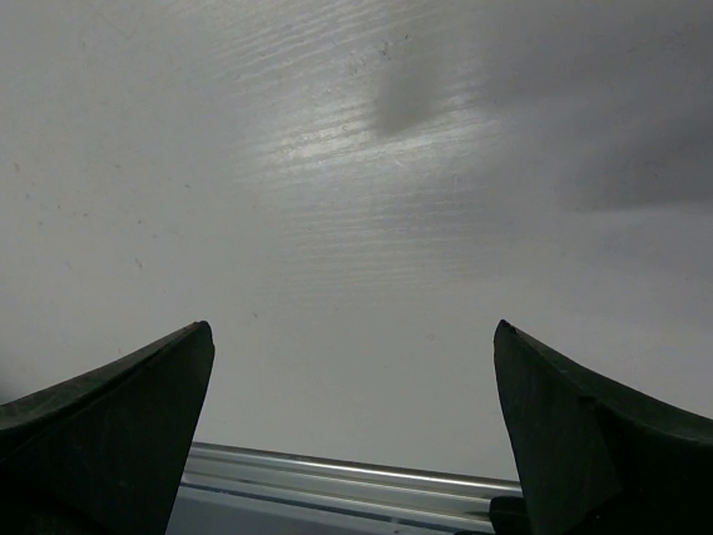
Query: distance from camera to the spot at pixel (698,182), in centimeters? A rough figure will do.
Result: 15cm.
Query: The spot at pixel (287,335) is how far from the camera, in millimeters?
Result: 274mm.
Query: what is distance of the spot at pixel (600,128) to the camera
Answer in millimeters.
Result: 151mm.
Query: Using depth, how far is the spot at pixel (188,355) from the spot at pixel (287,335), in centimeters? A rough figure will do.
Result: 14cm.
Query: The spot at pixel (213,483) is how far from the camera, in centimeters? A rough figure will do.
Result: 45cm.
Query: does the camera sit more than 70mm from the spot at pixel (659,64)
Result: Yes.
